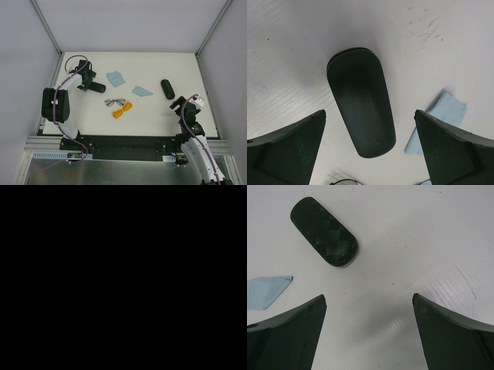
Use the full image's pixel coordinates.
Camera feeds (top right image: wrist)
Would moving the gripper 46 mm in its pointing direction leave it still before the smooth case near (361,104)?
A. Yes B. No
B.
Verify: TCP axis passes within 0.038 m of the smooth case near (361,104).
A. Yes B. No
A.
